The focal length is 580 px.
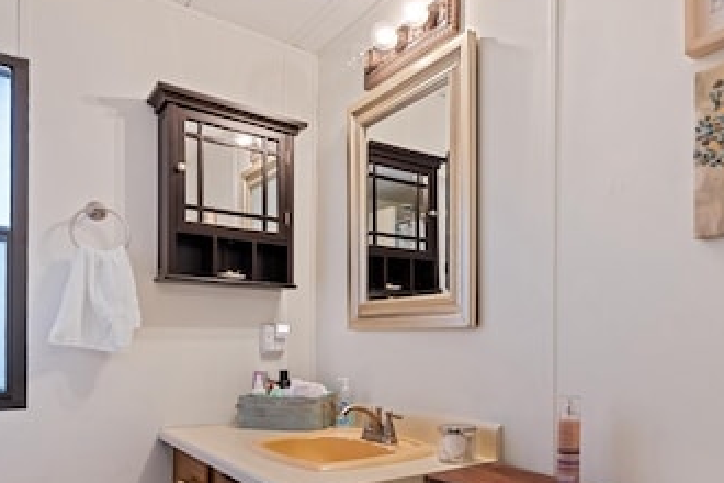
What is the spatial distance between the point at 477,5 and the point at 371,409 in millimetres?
1332

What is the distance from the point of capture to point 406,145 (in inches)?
80.5

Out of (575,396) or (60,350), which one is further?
(60,350)

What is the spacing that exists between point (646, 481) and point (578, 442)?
0.17 m

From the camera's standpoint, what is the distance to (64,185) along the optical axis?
2.14 meters

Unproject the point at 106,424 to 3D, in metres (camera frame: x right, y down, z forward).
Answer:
(-0.89, 0.66, 2.08)

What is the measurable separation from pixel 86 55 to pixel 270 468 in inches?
63.1

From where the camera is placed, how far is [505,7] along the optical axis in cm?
173

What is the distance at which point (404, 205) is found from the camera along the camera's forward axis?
2.02 metres

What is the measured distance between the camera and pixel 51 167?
2.13 metres

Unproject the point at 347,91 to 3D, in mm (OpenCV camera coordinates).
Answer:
(-35, -573, 2435)

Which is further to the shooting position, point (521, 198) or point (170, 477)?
point (170, 477)

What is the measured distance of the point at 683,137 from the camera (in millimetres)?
1222

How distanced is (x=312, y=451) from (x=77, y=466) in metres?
0.82

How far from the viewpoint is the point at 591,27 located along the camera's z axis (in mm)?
1476

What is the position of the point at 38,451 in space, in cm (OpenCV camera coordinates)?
(-106, 71, 196)

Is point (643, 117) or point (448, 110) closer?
point (643, 117)

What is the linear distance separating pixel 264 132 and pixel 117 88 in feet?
1.70

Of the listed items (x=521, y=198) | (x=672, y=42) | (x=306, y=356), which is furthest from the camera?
(x=306, y=356)

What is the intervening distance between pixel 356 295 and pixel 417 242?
0.40 metres

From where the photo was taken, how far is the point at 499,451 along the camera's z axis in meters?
1.53

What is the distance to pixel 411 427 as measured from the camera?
6.08ft

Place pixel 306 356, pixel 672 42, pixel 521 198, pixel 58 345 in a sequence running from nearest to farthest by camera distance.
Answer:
1. pixel 672 42
2. pixel 521 198
3. pixel 58 345
4. pixel 306 356
